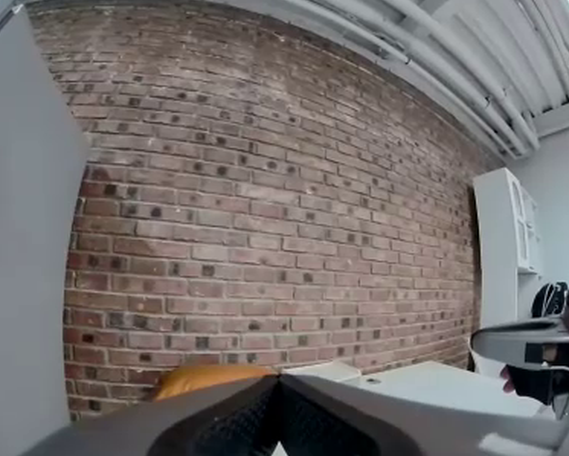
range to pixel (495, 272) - 47.5 inches
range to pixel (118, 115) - 27.6 inches
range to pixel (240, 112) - 34.9 inches
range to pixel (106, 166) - 25.7 inches
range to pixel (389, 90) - 53.7 inches
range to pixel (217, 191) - 30.7 inches
